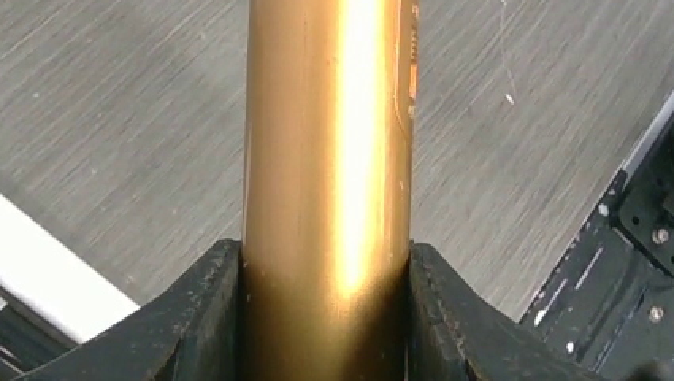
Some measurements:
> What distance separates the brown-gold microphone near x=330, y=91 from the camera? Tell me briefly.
Somewhere near 12.3 cm.
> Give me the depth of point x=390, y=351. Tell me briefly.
12.5 cm or so.
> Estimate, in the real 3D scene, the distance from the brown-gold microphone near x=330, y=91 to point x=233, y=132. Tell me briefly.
About 29.3 cm.
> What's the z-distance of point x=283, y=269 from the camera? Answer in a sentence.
The depth is 12.2 cm.
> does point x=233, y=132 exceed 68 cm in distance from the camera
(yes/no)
No.
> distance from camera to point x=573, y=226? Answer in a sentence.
That's 47.6 cm.
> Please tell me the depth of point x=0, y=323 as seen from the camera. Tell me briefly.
About 31.4 cm.
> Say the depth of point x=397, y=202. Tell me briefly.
Somewhere near 12.8 cm.
